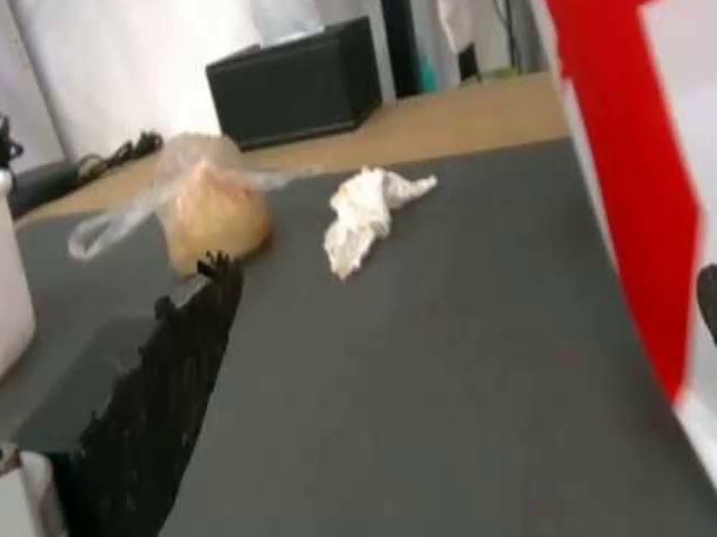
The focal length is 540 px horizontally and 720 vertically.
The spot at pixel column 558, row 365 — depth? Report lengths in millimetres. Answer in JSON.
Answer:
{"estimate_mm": 250}
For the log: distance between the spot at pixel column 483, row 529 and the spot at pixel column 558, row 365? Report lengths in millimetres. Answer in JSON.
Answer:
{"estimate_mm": 88}
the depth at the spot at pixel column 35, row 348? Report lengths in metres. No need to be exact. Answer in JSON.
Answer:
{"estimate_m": 0.41}
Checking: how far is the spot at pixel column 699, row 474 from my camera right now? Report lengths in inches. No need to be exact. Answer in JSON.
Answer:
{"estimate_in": 7}
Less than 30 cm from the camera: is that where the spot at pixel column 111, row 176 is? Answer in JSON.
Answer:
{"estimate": false}
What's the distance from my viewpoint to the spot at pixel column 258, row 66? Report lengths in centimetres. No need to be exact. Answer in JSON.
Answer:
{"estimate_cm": 75}
